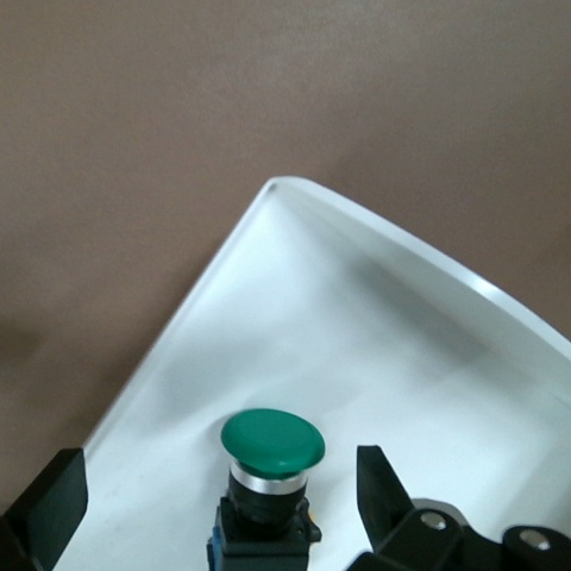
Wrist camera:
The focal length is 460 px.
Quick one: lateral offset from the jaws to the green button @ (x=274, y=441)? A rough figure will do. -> 2 centimeters to the right
